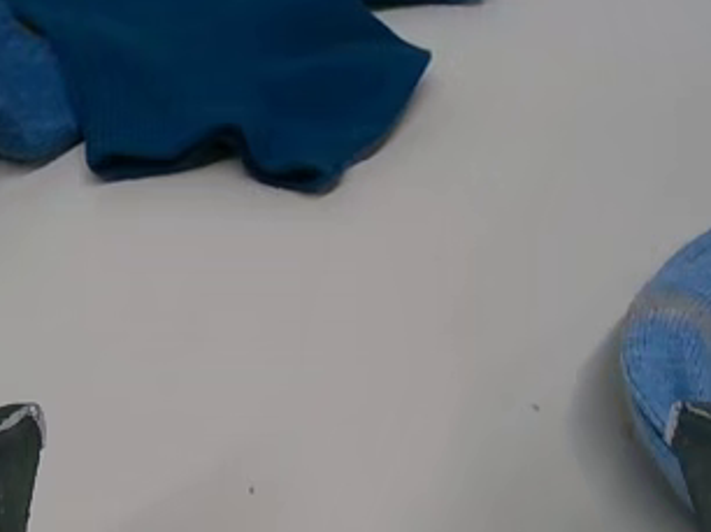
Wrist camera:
I'd like the distance from the camera to the spot at pixel (x=291, y=523).
a. 222 mm b. 340 mm c. 145 mm d. 94 mm
Answer: c.
How far off is the spot at pixel (x=333, y=110) from whoever took this picture?
a. 419 mm b. 133 mm c. 236 mm
Answer: c.
How much more distant from the viewpoint is the spot at pixel (x=214, y=189) than the spot at pixel (x=584, y=440)?
a. 25 mm b. 50 mm
Answer: b.
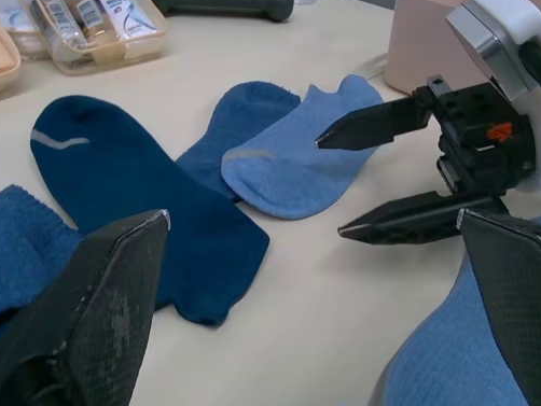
I'd like the distance from the camera to the spot at pixel (x=154, y=273).
a. 64 mm b. 45 mm c. 131 mm d. 92 mm
Answer: d.
How far off is the spot at pixel (x=405, y=130) from whoever took this picture?
a. 153 mm b. 267 mm
Answer: b.
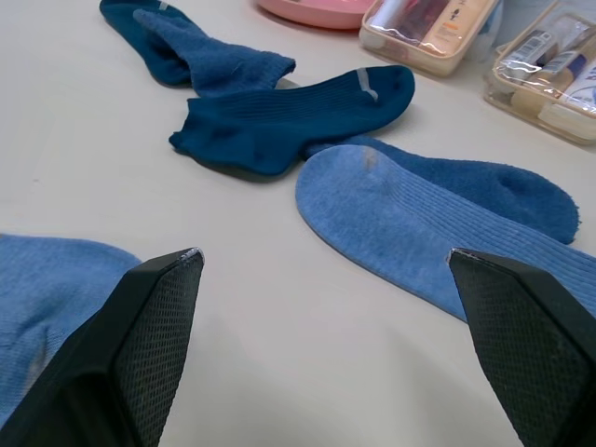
I'd like the distance from the camera to the spot at pixel (x=186, y=301).
a. 55 mm b. 91 mm
Answer: b.
How far off is the spot at pixel (x=283, y=126) from whoever took this picture?
a. 244 mm b. 160 mm c. 105 mm
Answer: a.
